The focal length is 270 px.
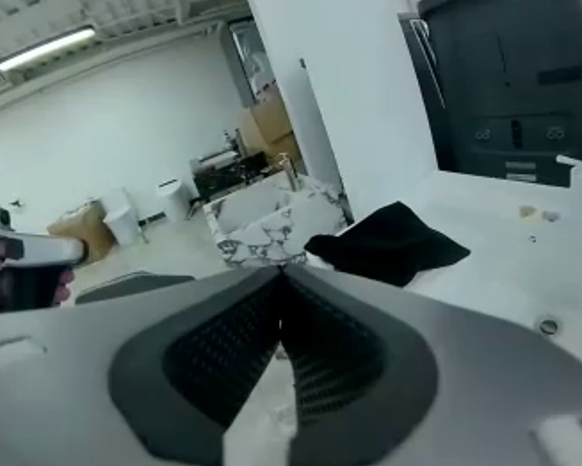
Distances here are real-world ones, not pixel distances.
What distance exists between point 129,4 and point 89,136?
1893mm

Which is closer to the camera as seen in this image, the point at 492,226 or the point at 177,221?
the point at 492,226

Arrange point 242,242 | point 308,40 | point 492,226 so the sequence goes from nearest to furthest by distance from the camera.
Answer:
1. point 492,226
2. point 308,40
3. point 242,242

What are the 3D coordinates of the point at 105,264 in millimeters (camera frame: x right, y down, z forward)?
(-2233, 510, 3051)

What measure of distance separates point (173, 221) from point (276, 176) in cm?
278.9

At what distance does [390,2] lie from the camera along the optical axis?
55.5cm

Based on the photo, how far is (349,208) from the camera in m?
1.025

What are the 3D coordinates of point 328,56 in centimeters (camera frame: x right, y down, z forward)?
(10.7, -47.0, 61.5)

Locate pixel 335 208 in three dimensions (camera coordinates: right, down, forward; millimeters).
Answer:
(164, -85, 1002)

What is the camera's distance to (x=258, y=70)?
2.100 meters

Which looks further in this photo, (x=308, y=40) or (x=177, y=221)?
(x=177, y=221)

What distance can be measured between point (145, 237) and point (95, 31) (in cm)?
262.6

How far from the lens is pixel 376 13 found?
552 mm

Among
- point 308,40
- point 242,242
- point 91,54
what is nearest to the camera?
point 308,40

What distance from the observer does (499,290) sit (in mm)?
444

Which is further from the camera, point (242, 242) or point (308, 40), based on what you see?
point (242, 242)

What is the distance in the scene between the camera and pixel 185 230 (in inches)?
128.41

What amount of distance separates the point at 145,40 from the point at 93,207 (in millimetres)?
2452

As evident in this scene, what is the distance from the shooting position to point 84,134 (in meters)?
3.012

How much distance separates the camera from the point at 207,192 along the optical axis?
67.41 inches

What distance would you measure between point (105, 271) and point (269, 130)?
2652mm

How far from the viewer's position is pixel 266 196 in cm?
132.3

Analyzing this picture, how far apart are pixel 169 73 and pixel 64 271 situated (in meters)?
3.856
